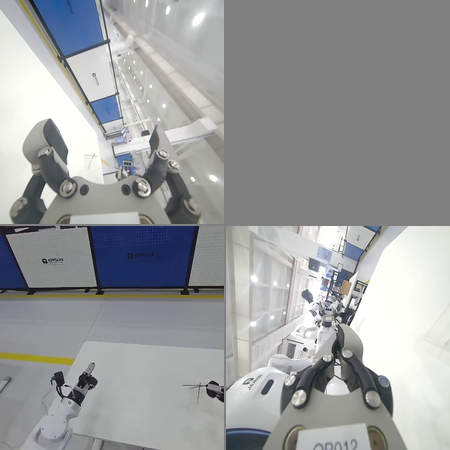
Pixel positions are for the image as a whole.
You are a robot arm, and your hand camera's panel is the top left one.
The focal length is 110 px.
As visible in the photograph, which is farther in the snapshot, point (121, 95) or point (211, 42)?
point (121, 95)

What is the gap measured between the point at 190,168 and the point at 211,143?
120.8 centimetres

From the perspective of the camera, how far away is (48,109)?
35.4 cm

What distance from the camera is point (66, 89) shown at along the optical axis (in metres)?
2.02

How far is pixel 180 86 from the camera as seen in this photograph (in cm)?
325.0

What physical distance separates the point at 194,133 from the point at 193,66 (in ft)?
5.96

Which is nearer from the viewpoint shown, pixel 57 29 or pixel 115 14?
pixel 57 29

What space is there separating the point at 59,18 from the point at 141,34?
3.99 meters

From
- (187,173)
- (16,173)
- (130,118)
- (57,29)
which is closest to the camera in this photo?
(16,173)

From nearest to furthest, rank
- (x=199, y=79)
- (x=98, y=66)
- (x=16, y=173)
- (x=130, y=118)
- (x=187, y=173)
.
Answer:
(x=16, y=173), (x=98, y=66), (x=199, y=79), (x=187, y=173), (x=130, y=118)

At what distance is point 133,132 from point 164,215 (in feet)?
16.43

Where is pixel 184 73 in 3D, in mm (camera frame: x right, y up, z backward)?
(2165, 1147, -3233)

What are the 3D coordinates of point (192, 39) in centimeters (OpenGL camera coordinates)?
(197.1, 179.0, -266.0)

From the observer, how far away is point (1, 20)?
9.63 inches

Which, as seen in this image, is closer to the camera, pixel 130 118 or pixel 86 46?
pixel 86 46

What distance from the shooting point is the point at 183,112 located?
350.5cm

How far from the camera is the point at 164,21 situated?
3268 mm

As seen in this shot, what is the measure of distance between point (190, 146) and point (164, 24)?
3.92 m

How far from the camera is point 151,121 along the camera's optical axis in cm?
487.5

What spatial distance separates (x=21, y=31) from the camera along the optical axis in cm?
115.8

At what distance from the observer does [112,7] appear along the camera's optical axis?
220.90 inches

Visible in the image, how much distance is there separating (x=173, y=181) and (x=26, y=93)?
37.0 cm

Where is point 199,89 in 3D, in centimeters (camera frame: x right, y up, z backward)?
(238.2, 60.8, -293.3)
